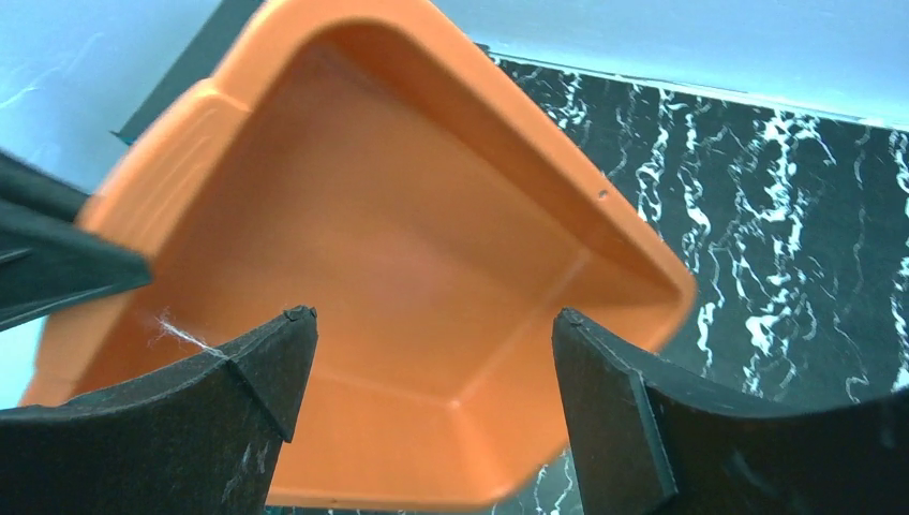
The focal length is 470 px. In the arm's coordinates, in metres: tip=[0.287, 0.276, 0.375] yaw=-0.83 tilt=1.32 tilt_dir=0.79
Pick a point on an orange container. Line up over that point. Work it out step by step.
Orange container: at (355, 181)
Going straight down, the gripper lands at: (502, 425)
Gap right in the image ≈ -0.071 m
Gap up in the image ≈ 0.126 m
Image right, in the arm's axes = (cos(yaw), sin(yaw)) = (cos(-0.83), sin(-0.83)) = (0.675, -0.738)
Image up, in the arm's axes = (-sin(yaw), cos(yaw)) = (0.738, 0.675)
Move = gap right × image right + gap up × image up = -0.071 × (0.675, -0.738) + 0.126 × (0.738, 0.675) = (0.045, 0.137) m
Goal = tip + move = (0.287, 0.276) + (0.045, 0.137) = (0.332, 0.413) m
Distance to move = √(0.045² + 0.137²) = 0.144 m
Lined up to begin with (within 0.02 m)? 0.144 ≥ 0.02, so no
